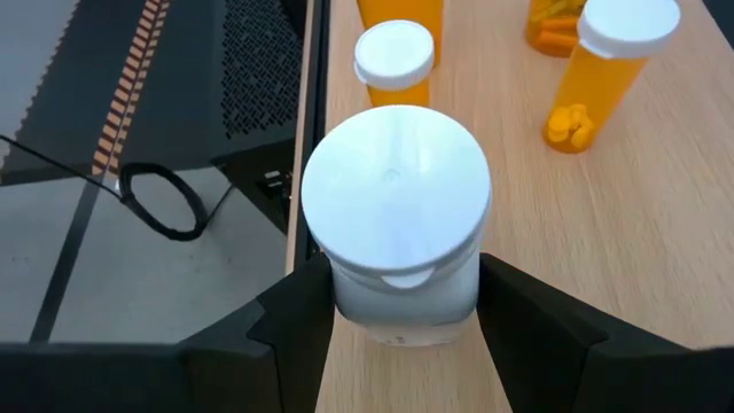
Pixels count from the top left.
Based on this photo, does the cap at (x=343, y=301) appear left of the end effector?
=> Yes.
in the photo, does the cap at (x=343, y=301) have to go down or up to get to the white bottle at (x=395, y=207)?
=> up
